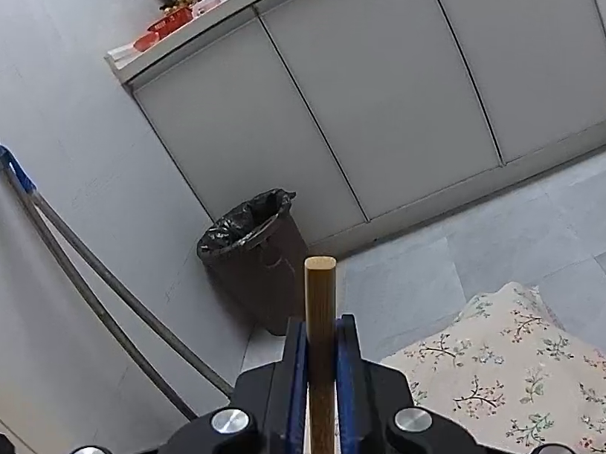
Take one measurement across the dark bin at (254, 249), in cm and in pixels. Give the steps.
Physical size ≈ 23.9 cm
Opposite edges: (231, 296), (298, 229)
Apparent size = √((298 − 231)² + (296 − 229)²) = 95 px
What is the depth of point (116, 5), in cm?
119.5
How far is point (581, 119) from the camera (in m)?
1.09
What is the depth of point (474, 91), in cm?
107.9
